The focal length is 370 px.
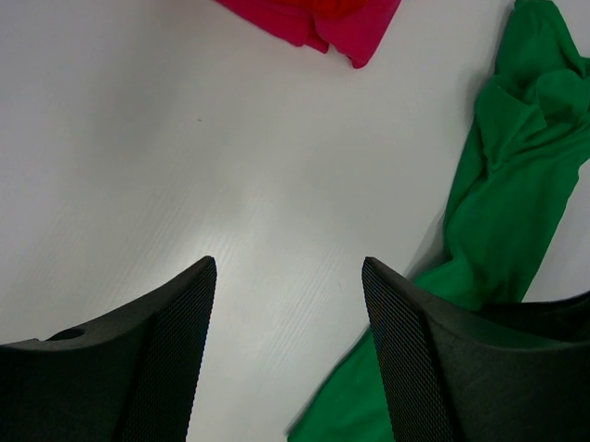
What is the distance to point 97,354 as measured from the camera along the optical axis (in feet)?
0.197

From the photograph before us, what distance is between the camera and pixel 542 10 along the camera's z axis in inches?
14.73

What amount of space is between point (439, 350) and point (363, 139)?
311 millimetres

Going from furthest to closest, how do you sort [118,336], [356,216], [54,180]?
[356,216]
[54,180]
[118,336]

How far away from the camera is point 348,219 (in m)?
0.371

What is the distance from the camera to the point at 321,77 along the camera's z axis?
34.6 centimetres

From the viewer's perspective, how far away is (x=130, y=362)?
72 mm

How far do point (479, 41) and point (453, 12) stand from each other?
4.3 cm

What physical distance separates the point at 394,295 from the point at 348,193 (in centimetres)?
26.6

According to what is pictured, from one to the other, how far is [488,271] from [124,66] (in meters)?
0.419

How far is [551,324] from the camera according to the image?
0.331 meters

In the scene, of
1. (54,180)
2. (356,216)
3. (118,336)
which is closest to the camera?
(118,336)

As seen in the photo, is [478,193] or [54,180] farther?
[478,193]

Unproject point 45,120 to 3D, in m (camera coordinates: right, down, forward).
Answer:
(-0.199, -0.081, 0.289)

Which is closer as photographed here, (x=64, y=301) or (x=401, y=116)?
(x=64, y=301)

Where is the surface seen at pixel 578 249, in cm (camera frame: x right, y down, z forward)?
(36.7, 3.7, 46.6)

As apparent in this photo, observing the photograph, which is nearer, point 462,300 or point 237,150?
point 237,150

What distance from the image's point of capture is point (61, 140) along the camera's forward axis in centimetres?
29.4

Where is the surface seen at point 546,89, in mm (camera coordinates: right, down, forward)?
(249, -130, 355)

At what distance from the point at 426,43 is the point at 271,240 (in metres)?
0.256

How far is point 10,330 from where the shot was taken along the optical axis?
300 mm

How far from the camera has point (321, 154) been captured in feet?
1.164

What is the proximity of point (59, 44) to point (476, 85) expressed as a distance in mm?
398
